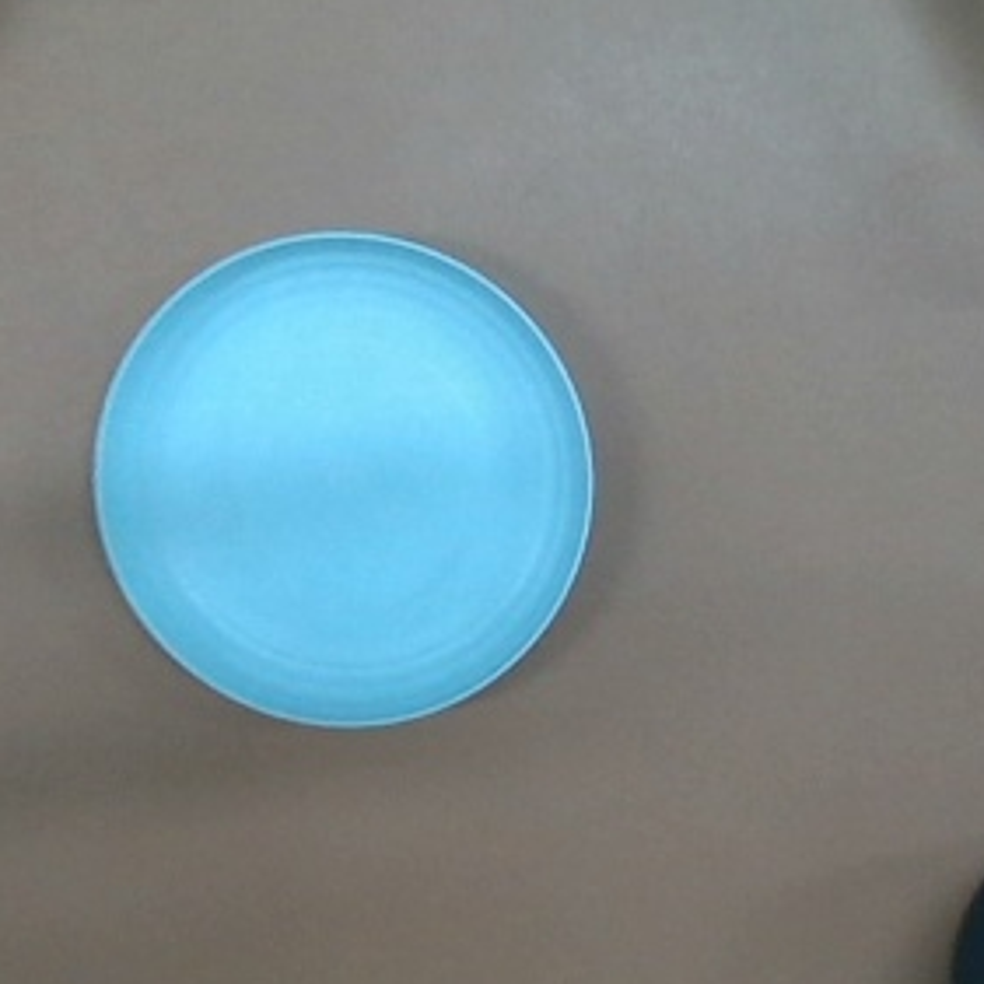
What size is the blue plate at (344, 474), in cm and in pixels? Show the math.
Physical size: about 20.2 cm
Edge pixels: (343, 232), (343, 726)
Apparent size = 726 - 232 = 494 px
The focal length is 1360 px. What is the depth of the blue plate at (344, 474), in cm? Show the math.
Distance from the camera = focal length * physical size / apparent size = 1360 * 20.2 / 494 = 55.6 cm
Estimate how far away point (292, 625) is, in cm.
57.7
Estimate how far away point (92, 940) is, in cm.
61.5
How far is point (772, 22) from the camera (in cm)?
51.3
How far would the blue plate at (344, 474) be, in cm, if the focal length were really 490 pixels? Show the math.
Distance from the camera = focal length * physical size / apparent size = 490 * 20.2 / 494 = 20.0 cm
